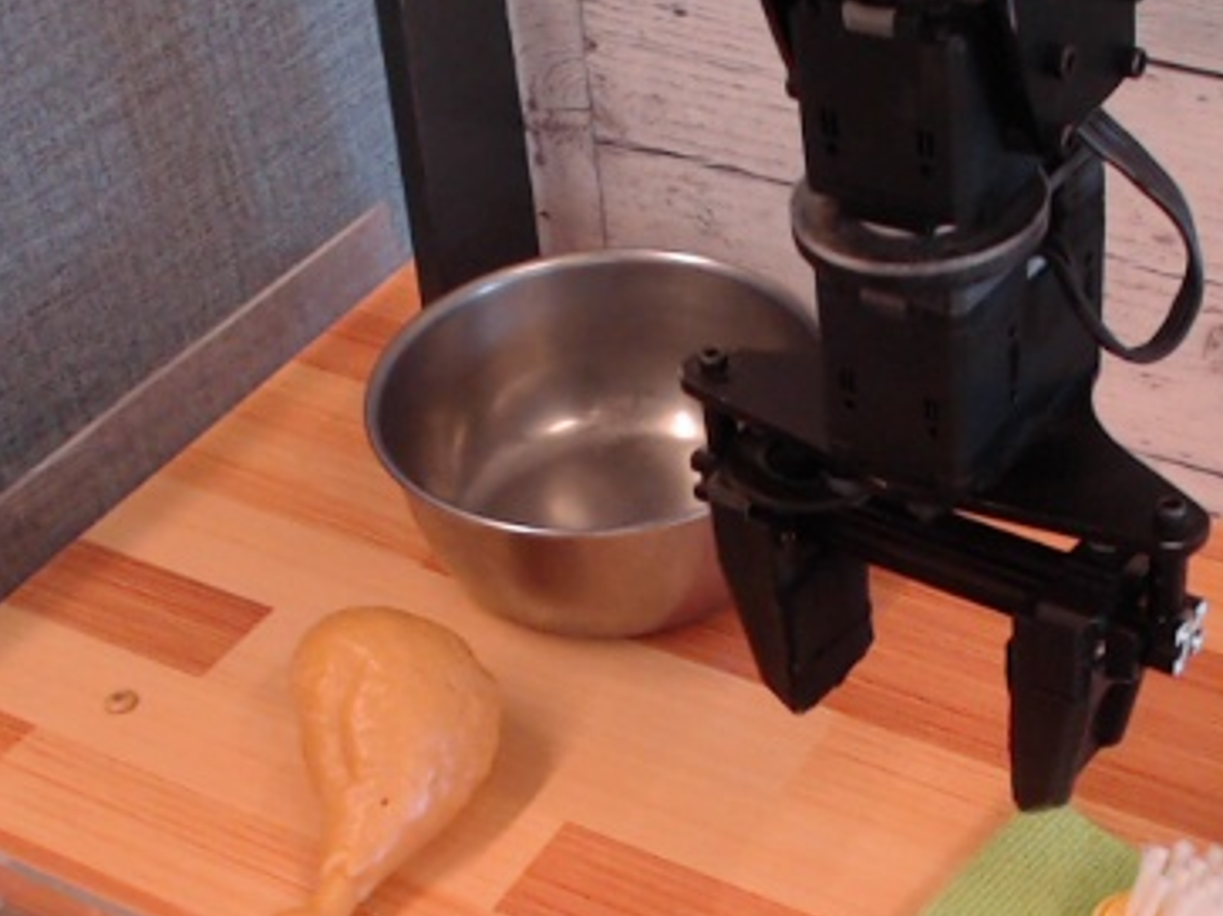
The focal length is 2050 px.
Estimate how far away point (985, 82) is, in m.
0.292
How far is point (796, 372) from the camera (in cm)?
36.3
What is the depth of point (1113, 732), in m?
0.377
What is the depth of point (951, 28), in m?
0.281
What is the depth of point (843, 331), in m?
0.326
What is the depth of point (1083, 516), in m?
0.327
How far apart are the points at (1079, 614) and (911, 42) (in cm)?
9.4
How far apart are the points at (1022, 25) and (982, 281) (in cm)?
4.3
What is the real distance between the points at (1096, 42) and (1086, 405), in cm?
6.6
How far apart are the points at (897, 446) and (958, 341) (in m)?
0.026
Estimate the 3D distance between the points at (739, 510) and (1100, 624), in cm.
7.2
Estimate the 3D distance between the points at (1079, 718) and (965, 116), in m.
0.104
